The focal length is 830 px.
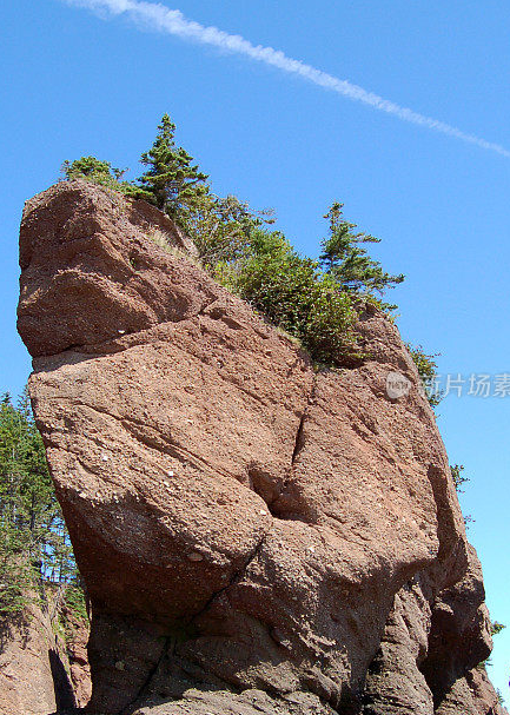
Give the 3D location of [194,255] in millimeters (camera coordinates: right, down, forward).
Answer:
(-921, -1569, 12747)

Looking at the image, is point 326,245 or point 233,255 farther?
point 326,245

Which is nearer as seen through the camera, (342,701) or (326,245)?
(342,701)

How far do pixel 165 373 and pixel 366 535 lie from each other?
3.47 m

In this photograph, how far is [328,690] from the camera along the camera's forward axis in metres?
10.2

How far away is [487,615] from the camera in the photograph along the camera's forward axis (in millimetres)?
18261

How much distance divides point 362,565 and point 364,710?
2260mm

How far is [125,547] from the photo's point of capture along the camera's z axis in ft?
29.7

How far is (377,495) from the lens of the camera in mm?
11397

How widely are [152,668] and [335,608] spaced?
2.45 metres

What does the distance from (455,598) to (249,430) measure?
23.9 feet

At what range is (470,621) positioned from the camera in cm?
1566

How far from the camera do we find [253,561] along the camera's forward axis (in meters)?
9.80

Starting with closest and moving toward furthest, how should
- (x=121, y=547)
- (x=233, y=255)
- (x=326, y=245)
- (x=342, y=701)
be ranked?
(x=121, y=547) → (x=342, y=701) → (x=233, y=255) → (x=326, y=245)

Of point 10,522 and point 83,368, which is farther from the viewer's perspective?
point 10,522

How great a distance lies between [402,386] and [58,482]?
242 inches

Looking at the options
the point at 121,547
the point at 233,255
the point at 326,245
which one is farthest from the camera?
the point at 326,245

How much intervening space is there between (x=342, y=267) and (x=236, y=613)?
9.37 meters

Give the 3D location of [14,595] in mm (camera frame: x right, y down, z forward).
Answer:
(-6111, 6051, 20812)

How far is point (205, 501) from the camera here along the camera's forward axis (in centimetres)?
948

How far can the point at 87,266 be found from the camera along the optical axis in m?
10.1

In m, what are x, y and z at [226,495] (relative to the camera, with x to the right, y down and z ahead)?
(-0.33, 1.63, 9.71)

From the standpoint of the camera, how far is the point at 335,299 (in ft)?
40.4
